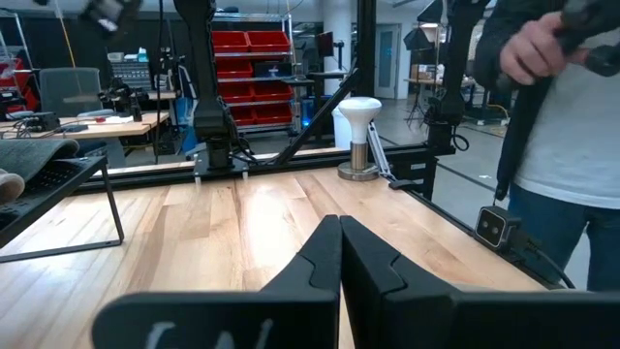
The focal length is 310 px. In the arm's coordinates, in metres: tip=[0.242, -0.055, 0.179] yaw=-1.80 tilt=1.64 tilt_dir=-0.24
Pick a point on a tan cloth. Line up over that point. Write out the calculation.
Tan cloth: at (12, 182)
Spot straight below the gripper: below the image
Gap right in the image ≈ -0.249 m
Gap up in the image ≈ 0.136 m
Image right, in the arm's axes = (cos(yaw), sin(yaw)) = (cos(-1.80), sin(-1.80)) = (-0.227, -0.974)
Image up, in the arm's axes = (-sin(yaw), cos(yaw)) = (0.974, -0.227)
Move = gap right * image right + gap up * image up = -0.249 * (-0.227, -0.974) + 0.136 * (0.974, -0.227) = (0.189, 0.212) m
New position = tip + move = (0.242, -0.055) + (0.189, 0.212) = (0.431, 0.157) m
Length of the move = sqrt(0.189^2 + 0.212^2) = 0.284 m
Lined up before moving (within 0.02 m)? 0.284 >= 0.02, so no
